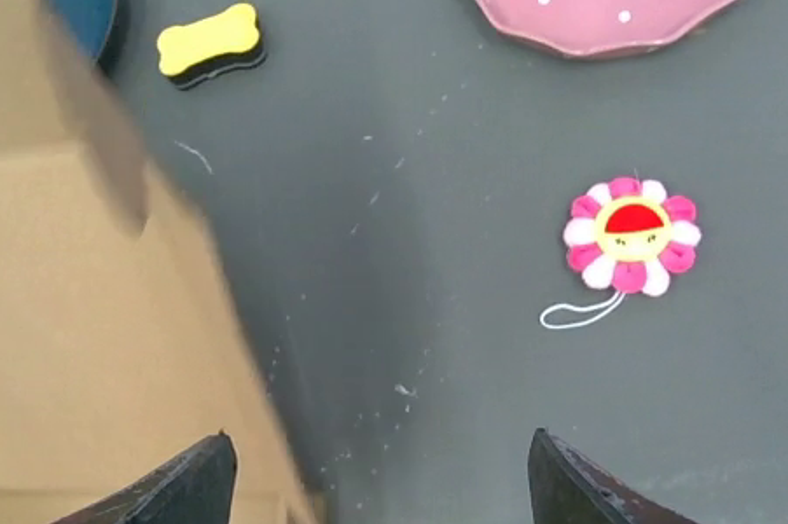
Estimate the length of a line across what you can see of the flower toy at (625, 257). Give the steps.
Real size: about 7.4 cm
Endpoints: (612, 310), (646, 180)
Size in the image = sqrt((646 - 612)^2 + (310 - 180)^2) = 134 px
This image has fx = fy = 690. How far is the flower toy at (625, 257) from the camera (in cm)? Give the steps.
Distance from the camera = focal length * real size / size in the image = 690 * 7.4 / 134 = 38.1 cm
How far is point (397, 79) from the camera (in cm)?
43.7
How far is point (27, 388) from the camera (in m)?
0.31
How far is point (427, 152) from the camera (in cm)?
42.2
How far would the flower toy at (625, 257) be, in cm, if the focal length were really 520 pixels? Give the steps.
Distance from the camera = focal length * real size / size in the image = 520 * 7.4 / 134 = 28.7 cm
